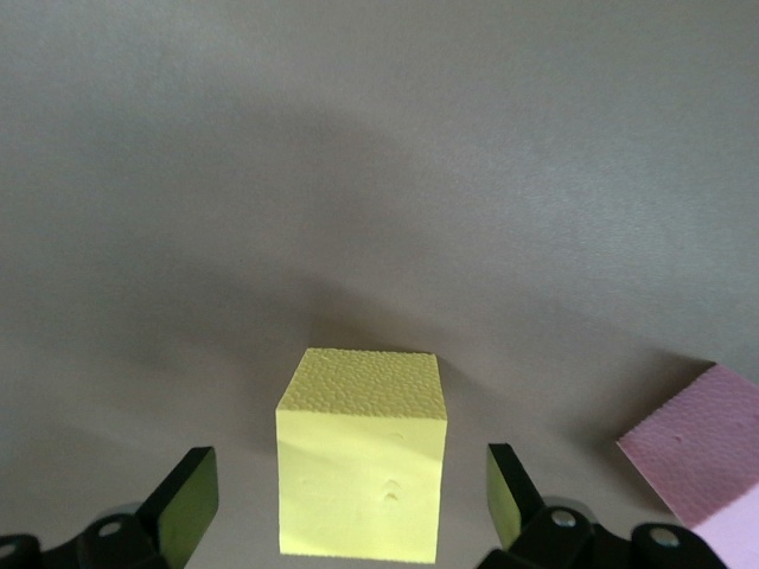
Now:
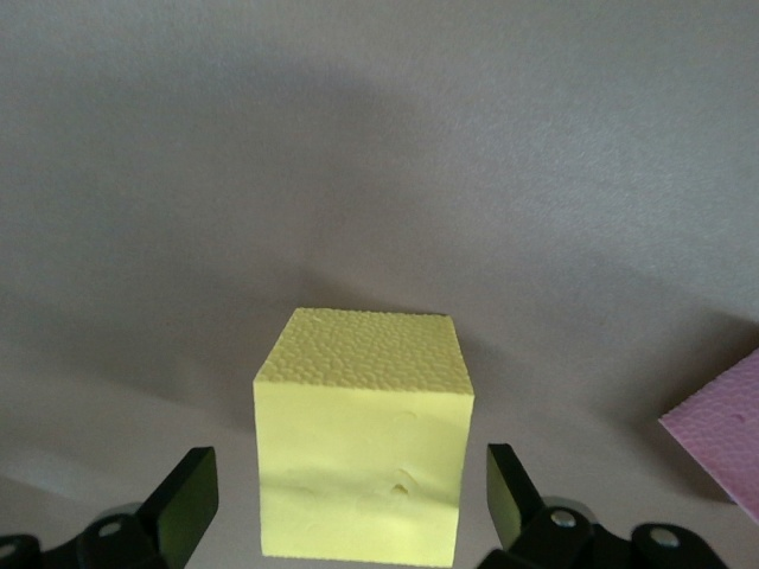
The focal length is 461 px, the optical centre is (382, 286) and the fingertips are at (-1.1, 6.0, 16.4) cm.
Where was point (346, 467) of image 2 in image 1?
[348, 478]
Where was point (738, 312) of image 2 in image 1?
[675, 349]
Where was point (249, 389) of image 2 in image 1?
[270, 415]
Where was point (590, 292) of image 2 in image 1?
[551, 333]
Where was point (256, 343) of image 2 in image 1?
[274, 376]
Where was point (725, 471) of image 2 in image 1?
[663, 483]
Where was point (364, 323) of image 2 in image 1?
[363, 361]
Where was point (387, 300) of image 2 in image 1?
[382, 339]
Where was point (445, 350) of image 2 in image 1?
[428, 383]
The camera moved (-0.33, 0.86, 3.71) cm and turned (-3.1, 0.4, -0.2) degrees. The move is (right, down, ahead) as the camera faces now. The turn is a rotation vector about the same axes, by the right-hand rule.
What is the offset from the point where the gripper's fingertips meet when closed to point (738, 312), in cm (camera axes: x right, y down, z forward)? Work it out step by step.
Match in image 1: (675, 349)
Lens distortion: small
Corrected for the turn = (675, 349) rotated by (3.1, -0.4, 0.2) degrees = (669, 325)
Disparity in x = 669 - 738 = -69 px
Pixels from centre = 669 - 382 = 287 px
Depth = (focal length × move right - pixels from centre × move ahead) / disparity = (461 × (-0.33) - 287 × 3.71) / (-69) = (-152.13 - 1064.77) / (-69) = -1216.9 / (-69) = 17.6 cm
Right of the camera ≈ 13.8 cm
Down from the camera ≈ 1.0 cm
From the fingertips = (right, down, depth) - fingertips = (13.8, 1.0, 17.6) - (-1.1, 6.0, 16.4) = (14.9, -5.0, 1.2) cm
Would closing now pinch that exact spot? no
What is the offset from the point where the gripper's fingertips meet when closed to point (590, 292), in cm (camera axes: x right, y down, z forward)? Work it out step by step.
Match in image 1: (551, 333)
Lens distortion: small
Corrected for the turn = (551, 333) rotated by (3.1, -0.4, 0.2) degrees = (547, 308)
Disparity in x = 547 - 590 = -43 px
Pixels from centre = 547 - 382 = 165 px
Depth = (focal length × move right - pixels from centre × move ahead) / disparity = (461 × (-0.33) - 165 × 3.71) / (-43) = (-152.13 - 612.15) / (-43) = -764.28 / (-43) = 17.8 cm
Right of the camera = (x - centre x) × depth / focal length = (590 - 382) × 17.8 / 461 = 8.0 cm
Down from the camera = (y - centre y) × depth / focal length = (292 - 286) × 17.8 / 461 = 0.2 cm
From the fingertips = (right, down, depth) - fingertips = (8.0, 0.2, 17.8) - (-1.1, 6.0, 16.4) = (9.1, -5.8, 1.4) cm
Would closing now pinch that exact spot? no
